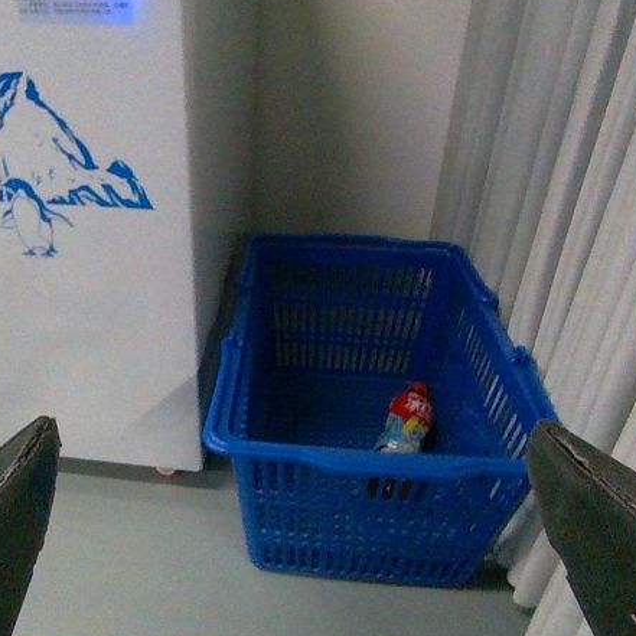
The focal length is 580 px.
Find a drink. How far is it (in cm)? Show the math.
Location: (407, 417)
Endpoints: (388, 413), (430, 426)
Span in pixels = sqrt((430 - 388)^2 + (426 - 413)^2) = 44 px
True span ≈ 5.9 cm
Depth = focal length * true span / span in pixels = 580 * 5.9 / 44 = 77.8 cm
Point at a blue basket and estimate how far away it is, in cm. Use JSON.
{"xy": [356, 499], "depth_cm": 60.0}
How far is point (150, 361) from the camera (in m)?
0.67
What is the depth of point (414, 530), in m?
0.62
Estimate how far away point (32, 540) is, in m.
0.09
